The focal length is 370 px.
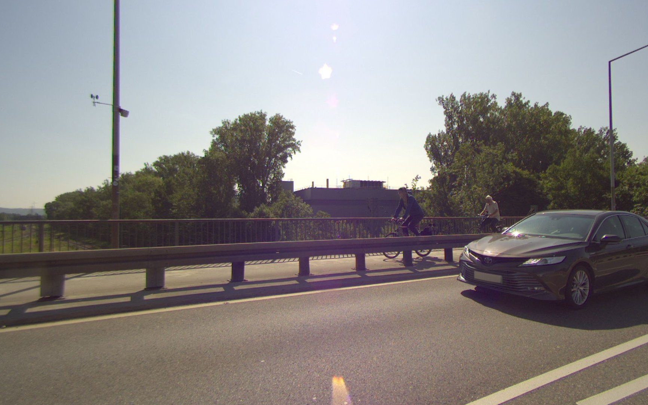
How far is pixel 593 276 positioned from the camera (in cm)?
557

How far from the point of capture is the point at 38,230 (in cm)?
749

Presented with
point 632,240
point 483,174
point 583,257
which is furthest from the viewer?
point 483,174

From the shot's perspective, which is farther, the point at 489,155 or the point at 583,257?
the point at 489,155

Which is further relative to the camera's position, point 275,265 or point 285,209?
point 285,209

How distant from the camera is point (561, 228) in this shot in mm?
7919

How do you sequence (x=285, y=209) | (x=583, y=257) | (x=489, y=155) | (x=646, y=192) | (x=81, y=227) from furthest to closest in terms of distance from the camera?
(x=285, y=209), (x=489, y=155), (x=646, y=192), (x=81, y=227), (x=583, y=257)

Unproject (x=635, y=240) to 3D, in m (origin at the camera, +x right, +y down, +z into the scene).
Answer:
(5.26, 0.62, 5.99)

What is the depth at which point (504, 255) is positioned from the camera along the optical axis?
6.18 meters

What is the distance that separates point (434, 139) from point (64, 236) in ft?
247

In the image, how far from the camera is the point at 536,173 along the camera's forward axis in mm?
57839

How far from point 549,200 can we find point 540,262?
48991mm

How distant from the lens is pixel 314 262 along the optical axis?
9.14 m

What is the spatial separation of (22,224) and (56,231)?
54cm

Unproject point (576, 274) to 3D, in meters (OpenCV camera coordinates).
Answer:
(3.92, 1.08, 5.57)

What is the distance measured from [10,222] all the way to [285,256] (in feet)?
17.4

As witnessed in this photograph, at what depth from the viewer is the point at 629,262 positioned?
6103 mm

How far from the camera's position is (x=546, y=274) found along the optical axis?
5.70 m

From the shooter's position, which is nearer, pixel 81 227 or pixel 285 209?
pixel 81 227

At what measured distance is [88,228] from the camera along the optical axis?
7909 mm

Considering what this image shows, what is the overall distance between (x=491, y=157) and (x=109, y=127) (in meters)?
48.8

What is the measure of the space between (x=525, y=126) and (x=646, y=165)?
32.0 metres

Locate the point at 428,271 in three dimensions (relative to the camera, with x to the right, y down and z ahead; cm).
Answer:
(227, 144, 789)
